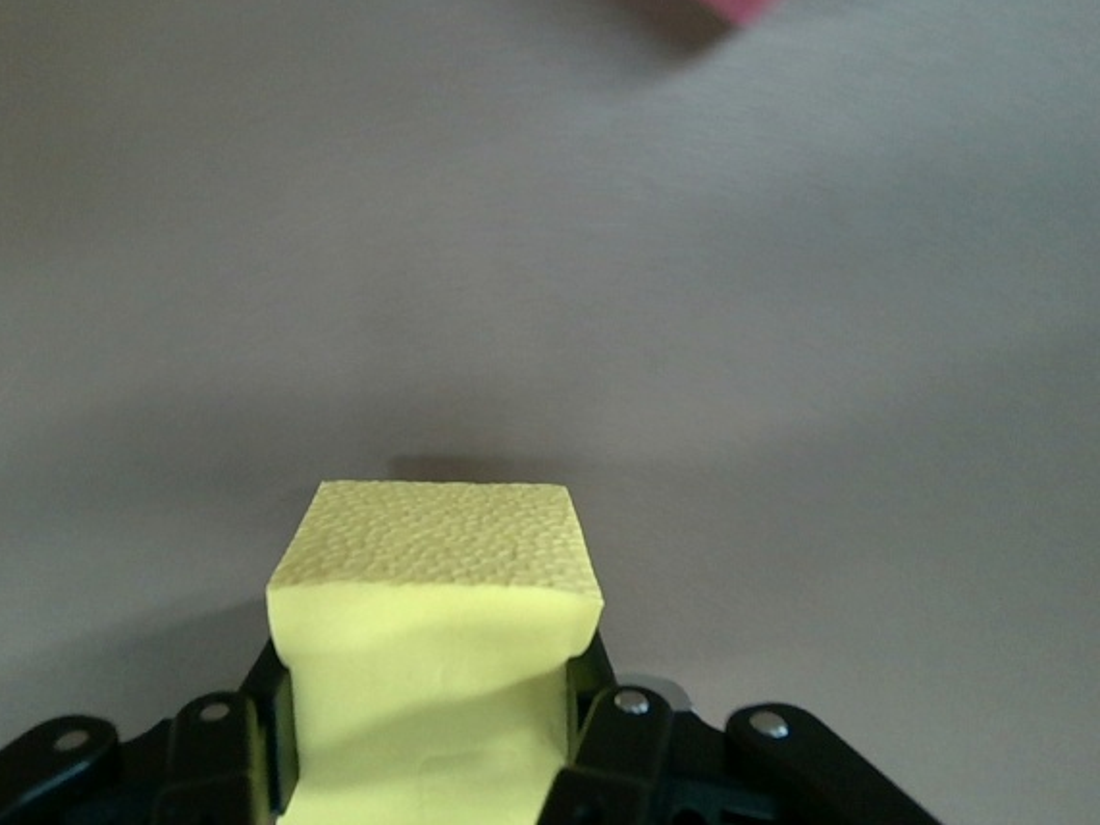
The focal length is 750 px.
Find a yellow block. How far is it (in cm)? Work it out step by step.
Pixel: (434, 608)
Opposite edges: (280, 653), (580, 653)
Size in the image = 580 - 280 = 300 px
True size ~ 5.3 cm
Distance from the camera = focal length * true size / size in the image = 750 * 5.3 / 300 = 13.2 cm
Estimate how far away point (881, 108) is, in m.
0.193
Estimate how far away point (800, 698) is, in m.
0.216
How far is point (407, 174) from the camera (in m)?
0.197
